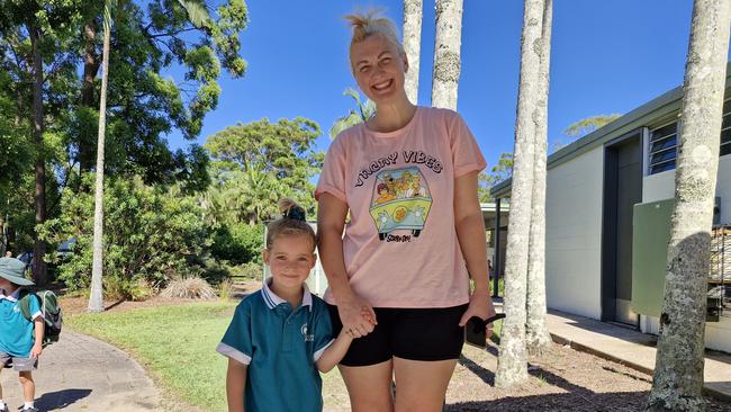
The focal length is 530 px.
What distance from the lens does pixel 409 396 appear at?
174 cm

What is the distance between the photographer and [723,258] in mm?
7020

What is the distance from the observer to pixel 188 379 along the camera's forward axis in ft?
19.0

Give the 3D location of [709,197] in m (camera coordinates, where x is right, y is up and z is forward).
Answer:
(2.38, 0.06, 3.68)

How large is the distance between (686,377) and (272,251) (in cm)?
330

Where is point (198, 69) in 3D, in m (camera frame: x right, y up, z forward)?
(-5.11, 4.18, 16.25)

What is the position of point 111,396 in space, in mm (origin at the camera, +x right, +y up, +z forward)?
(-2462, -1851, 5160)

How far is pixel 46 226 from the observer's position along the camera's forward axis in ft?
44.9

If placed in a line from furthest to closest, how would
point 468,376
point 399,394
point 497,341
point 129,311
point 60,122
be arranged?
point 60,122 → point 129,311 → point 497,341 → point 468,376 → point 399,394

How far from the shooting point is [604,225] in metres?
11.5

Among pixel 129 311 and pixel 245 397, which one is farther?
pixel 129 311

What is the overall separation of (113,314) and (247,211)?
21.5 meters

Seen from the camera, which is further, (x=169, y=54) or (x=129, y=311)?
(x=169, y=54)

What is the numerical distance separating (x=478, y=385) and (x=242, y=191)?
28.3m

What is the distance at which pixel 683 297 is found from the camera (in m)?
3.74

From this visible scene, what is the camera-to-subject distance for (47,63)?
572 inches

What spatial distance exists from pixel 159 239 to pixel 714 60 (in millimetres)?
13411

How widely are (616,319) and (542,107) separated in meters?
5.83

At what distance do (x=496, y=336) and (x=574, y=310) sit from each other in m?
4.24

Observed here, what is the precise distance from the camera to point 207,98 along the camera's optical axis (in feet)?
54.0

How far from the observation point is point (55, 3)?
12.1 metres

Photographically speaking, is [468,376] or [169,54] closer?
[468,376]

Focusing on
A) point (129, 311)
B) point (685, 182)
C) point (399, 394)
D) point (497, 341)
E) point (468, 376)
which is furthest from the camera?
point (129, 311)
